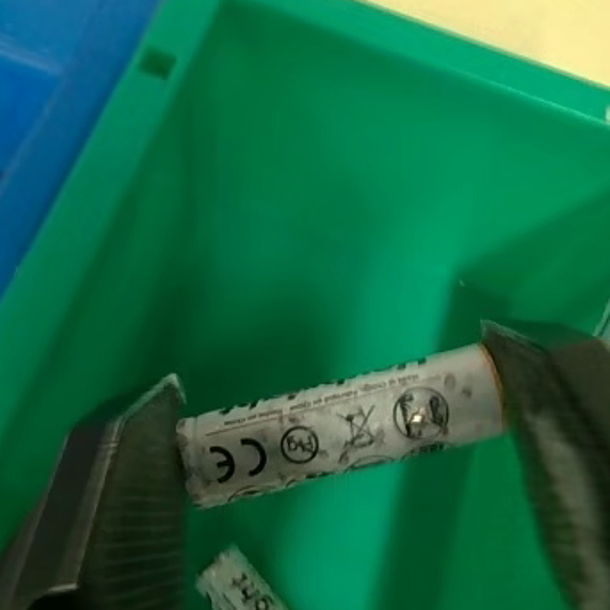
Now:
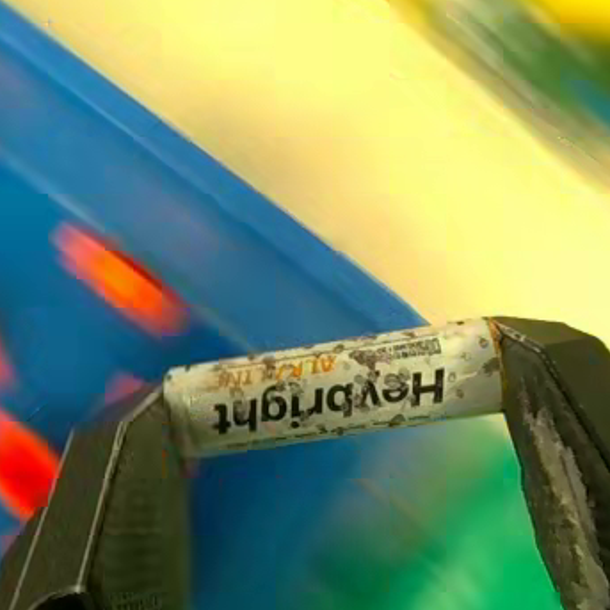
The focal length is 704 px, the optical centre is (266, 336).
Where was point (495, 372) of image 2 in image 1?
moved
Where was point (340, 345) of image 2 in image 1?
moved
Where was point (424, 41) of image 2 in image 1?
out of view
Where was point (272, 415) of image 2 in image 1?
moved
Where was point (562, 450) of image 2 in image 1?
on the gripper
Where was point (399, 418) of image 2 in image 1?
moved
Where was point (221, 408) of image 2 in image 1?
moved
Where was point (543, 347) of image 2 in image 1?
on the gripper
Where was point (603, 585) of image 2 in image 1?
on the gripper
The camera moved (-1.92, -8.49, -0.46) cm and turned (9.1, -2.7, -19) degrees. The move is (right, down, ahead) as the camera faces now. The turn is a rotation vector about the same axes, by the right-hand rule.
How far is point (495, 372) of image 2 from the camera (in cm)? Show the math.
In image 1: it moved, so can't triangulate
Depth ≈ 9.5 cm
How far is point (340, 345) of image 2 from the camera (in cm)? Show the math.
In image 1: it moved, so can't triangulate
Depth ≈ 9.8 cm
